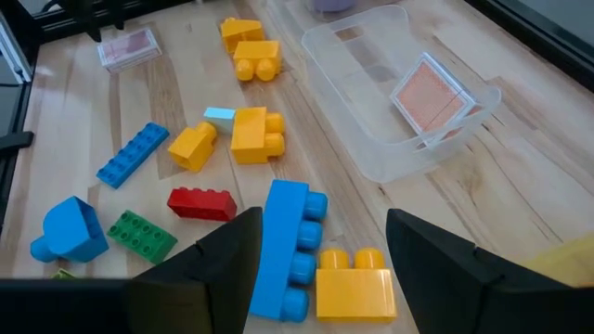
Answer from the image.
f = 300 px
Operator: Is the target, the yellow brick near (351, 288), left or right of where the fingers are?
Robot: Right
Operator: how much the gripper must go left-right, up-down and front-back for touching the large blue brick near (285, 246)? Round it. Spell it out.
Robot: Left by two centimetres, down by eleven centimetres, forward by fourteen centimetres
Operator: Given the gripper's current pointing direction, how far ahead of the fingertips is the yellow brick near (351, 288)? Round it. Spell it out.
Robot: Ten centimetres
